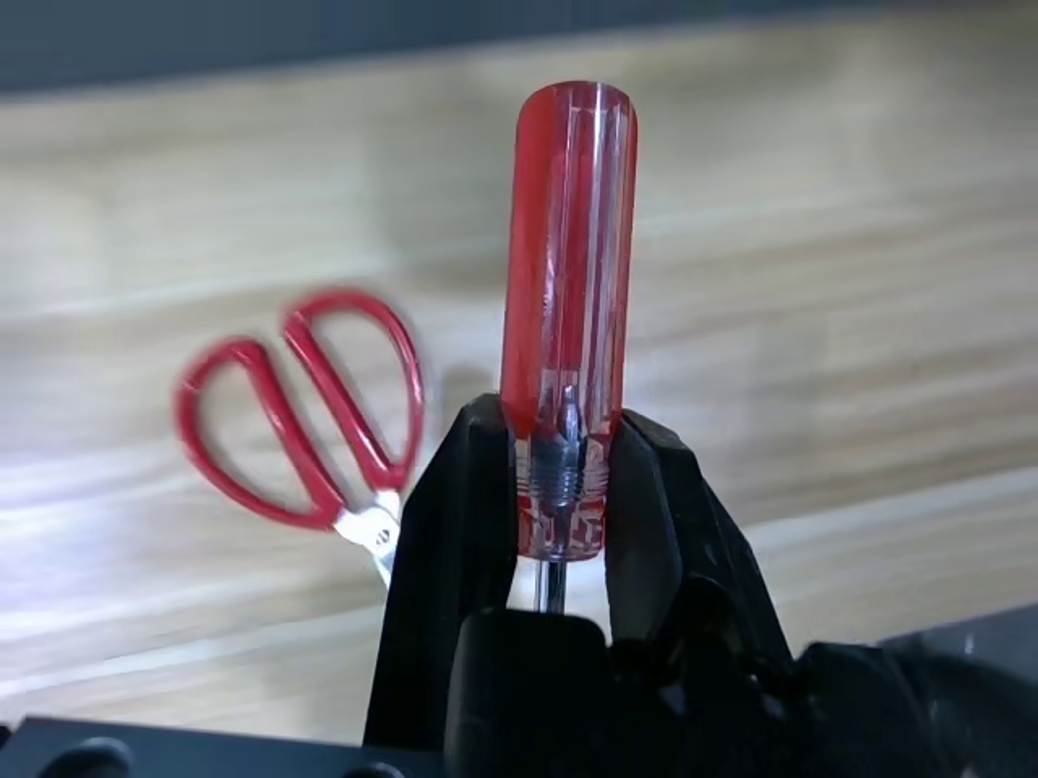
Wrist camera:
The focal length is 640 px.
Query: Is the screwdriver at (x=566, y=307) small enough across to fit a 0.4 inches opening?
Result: No
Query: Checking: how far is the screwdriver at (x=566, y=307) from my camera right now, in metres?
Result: The depth is 0.122 metres.
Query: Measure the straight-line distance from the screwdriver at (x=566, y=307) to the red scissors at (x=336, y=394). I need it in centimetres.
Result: roughly 15.9 centimetres
